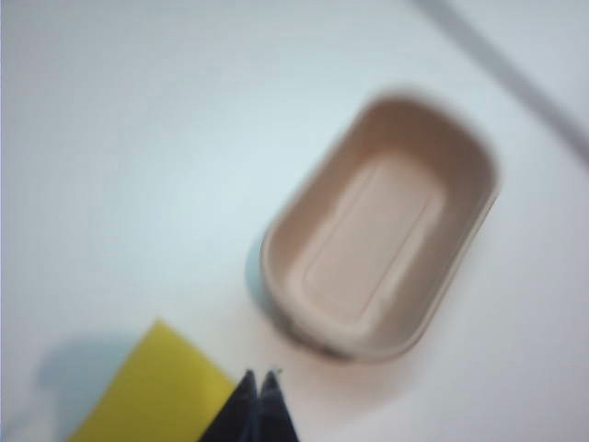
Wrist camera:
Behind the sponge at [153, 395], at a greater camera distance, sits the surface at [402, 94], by 7.9 centimetres.
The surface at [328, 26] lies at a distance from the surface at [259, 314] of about 27.1 centimetres.
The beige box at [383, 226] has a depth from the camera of 32.9 centimetres.
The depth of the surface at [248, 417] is 8.2 centimetres.
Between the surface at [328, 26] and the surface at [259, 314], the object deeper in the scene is the surface at [328, 26].
